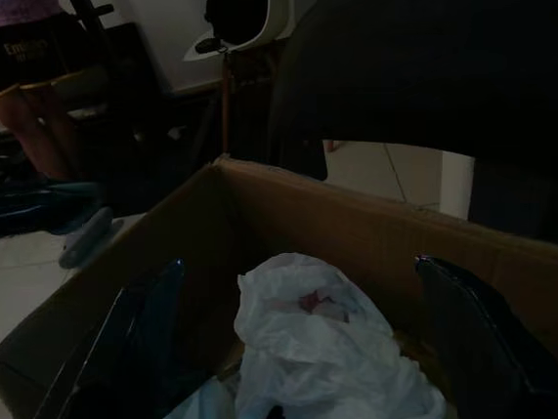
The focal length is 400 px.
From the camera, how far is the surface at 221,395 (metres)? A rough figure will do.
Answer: Estimated at 0.42 m.
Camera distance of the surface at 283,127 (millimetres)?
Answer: I'd estimate 521 mm.
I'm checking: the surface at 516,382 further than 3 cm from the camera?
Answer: yes
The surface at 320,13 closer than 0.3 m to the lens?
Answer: no
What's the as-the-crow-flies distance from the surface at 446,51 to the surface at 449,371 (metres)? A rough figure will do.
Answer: About 0.38 m apart.
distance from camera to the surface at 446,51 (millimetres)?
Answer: I'd say 395 mm.
